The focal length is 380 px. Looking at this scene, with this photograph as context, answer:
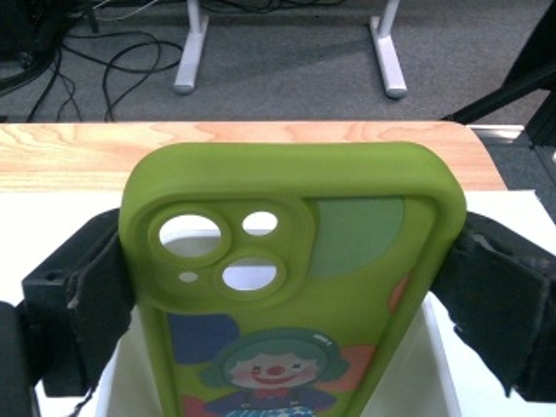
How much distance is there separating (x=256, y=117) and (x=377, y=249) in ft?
4.17

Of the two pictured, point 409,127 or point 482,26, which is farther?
point 482,26

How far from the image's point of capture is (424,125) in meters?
0.35

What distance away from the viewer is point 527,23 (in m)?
1.74

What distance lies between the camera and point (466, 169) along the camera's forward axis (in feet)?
1.07

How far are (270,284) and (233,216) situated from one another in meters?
0.02

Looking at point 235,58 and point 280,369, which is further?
point 235,58

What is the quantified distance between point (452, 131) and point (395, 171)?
0.31 m

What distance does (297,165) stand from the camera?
7.4cm

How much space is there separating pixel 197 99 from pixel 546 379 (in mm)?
1377

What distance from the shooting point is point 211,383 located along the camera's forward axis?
0.376 feet

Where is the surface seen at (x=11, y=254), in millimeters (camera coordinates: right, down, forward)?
(-171, 30, 228)

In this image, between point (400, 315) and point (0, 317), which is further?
point (400, 315)

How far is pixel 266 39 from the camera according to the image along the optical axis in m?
1.57

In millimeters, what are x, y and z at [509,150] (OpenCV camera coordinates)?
(748, -189, 1279)

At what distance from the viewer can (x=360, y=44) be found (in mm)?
1590

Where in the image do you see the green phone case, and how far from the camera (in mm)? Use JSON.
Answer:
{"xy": [289, 287], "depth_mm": 86}

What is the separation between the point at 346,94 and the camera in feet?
4.60
